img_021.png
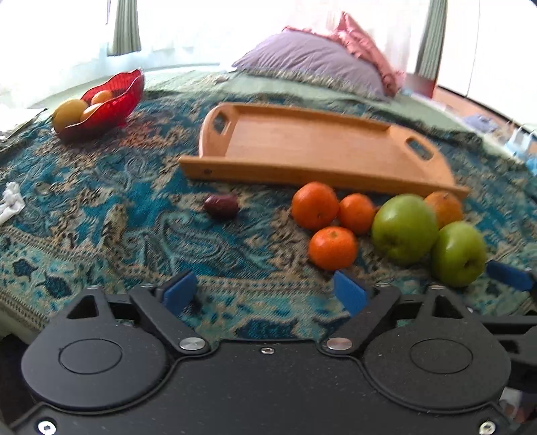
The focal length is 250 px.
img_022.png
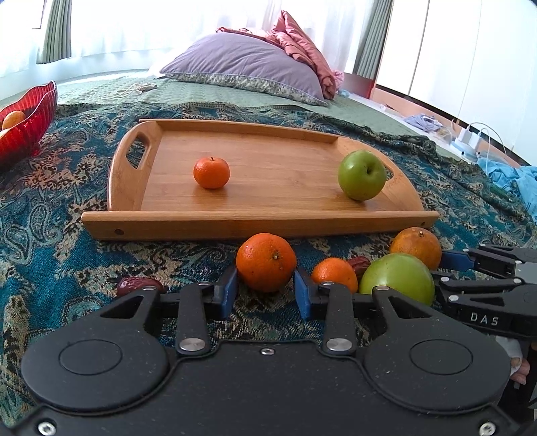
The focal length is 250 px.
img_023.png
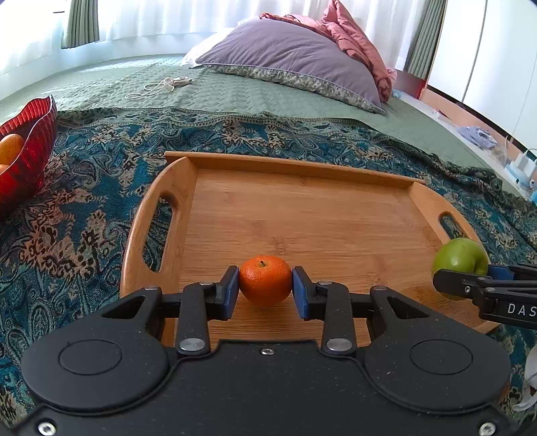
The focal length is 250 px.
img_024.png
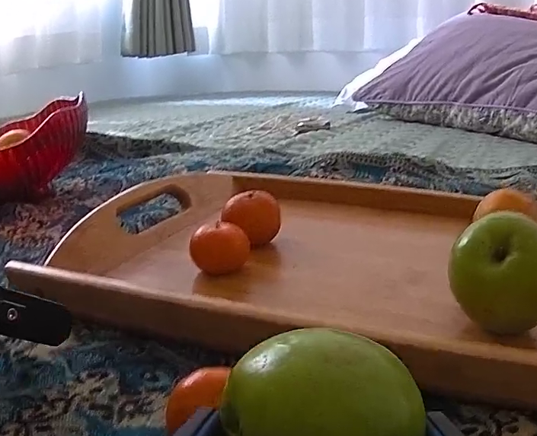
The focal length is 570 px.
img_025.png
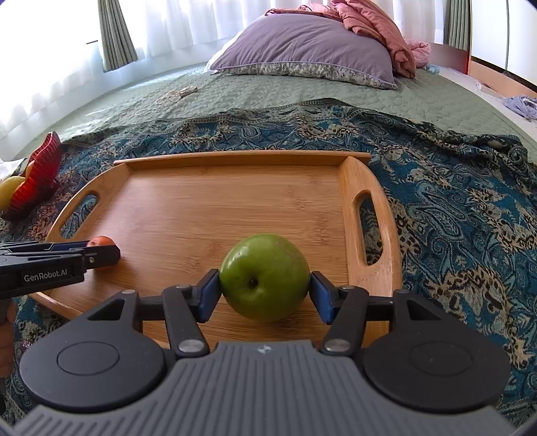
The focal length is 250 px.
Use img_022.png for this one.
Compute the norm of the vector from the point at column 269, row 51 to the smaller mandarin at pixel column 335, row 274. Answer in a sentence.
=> Measured point to point, the point at column 269, row 51 and the smaller mandarin at pixel column 335, row 274 are 101.0 centimeters apart.
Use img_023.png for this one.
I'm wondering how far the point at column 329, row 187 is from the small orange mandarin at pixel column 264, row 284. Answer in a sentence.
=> The small orange mandarin at pixel column 264, row 284 and the point at column 329, row 187 sit about 19.0 centimeters from each other.
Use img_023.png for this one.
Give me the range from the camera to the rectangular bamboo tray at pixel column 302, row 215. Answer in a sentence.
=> The distance between the camera and the rectangular bamboo tray at pixel column 302, row 215 comes out to 25.2 centimeters.
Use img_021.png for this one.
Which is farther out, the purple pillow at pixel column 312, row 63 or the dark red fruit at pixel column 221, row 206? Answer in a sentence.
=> For the purple pillow at pixel column 312, row 63 versus the dark red fruit at pixel column 221, row 206, the deeper object is the purple pillow.
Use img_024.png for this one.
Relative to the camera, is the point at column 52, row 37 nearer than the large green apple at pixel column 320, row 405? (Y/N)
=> N.
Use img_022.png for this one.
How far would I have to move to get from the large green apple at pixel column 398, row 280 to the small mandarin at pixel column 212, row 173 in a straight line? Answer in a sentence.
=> The segment joining the large green apple at pixel column 398, row 280 and the small mandarin at pixel column 212, row 173 has a length of 18.1 centimeters.
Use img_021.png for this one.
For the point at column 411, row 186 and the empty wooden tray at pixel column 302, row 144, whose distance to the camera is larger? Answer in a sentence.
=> In terms of distance to the camera, between the point at column 411, row 186 and the empty wooden tray at pixel column 302, row 144 the larger belongs to the empty wooden tray at pixel column 302, row 144.
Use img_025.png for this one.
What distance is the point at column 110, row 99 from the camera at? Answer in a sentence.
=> In camera coordinates, the point at column 110, row 99 has a depth of 105.8 centimeters.
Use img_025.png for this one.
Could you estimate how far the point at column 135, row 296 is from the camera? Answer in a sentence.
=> The point at column 135, row 296 sits 7.9 centimeters from the camera.
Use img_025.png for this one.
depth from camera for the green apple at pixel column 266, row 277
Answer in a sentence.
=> Measured from the camera, the green apple at pixel column 266, row 277 is 11.7 centimeters away.
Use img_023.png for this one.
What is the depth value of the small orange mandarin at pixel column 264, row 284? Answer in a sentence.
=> The distance between the lens and the small orange mandarin at pixel column 264, row 284 is 13.8 centimeters.
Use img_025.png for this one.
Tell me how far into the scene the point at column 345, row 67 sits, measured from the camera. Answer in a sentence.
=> The distance between the lens and the point at column 345, row 67 is 62.8 centimeters.
